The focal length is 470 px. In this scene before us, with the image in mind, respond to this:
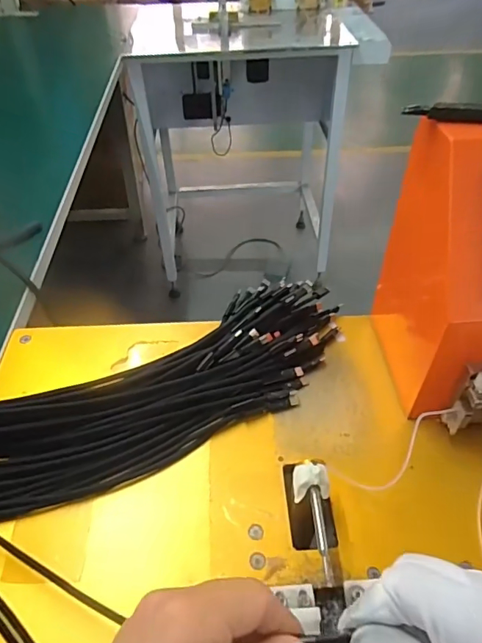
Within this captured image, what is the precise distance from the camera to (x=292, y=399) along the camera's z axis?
0.38 metres

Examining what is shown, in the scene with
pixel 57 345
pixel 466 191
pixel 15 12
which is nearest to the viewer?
pixel 466 191

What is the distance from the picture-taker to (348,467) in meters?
0.34

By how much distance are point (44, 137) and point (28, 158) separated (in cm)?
8.5

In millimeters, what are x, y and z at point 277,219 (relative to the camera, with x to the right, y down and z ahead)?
(139, -391, 1780)

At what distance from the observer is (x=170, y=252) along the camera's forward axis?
4.703 ft

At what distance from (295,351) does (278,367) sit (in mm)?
23

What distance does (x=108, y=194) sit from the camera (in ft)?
6.49

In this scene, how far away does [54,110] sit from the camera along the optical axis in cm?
147.6

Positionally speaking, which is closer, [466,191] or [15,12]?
[466,191]

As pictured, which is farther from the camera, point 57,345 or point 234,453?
point 57,345

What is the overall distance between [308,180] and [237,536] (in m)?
1.48

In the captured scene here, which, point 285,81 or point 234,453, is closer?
point 234,453

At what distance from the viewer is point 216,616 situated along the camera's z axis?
0.19 meters

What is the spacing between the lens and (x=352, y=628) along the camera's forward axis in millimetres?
211

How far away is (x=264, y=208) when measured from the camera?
1.77m

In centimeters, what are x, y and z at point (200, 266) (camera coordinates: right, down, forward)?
(-14.0, -19.1, 161.2)

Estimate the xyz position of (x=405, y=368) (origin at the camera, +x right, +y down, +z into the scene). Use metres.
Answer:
(0.143, 0.040, 0.403)

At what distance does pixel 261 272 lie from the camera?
169.1cm

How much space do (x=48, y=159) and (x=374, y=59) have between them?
3.429 ft

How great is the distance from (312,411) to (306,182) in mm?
1391

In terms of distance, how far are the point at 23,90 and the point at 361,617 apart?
1.58 meters

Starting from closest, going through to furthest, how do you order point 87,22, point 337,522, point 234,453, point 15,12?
1. point 337,522
2. point 234,453
3. point 15,12
4. point 87,22
